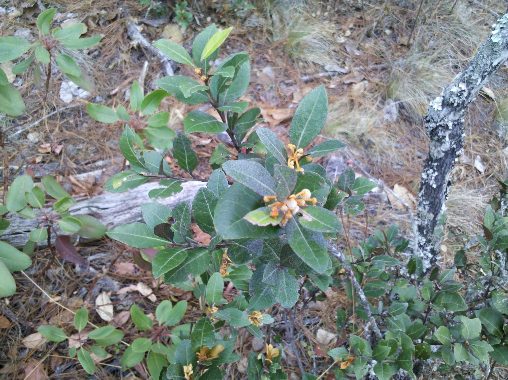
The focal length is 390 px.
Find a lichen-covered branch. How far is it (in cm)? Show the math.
Pixel: (357, 289)
Opposite edges: (330, 241), (381, 339)
Apparent size = √((381 − 330)² + (339 − 241)²) = 110 px
True size ≈ 18.7 cm
Distance = focal length × true size / apparent size = 390 × 18.7 / 110 = 66.3 cm
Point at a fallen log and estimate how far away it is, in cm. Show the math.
Pixel: (100, 210)
Opposite edges: (0, 237), (206, 184)
Apparent size = √((206 − 0)² + (237 − 184)²) = 213 px
True size ≈ 57.5 cm
Distance = focal length × true size / apparent size = 390 × 57.5 / 213 = 105.3 cm
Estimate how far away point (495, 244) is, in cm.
69.3
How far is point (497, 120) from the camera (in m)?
1.506
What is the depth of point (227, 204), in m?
0.402
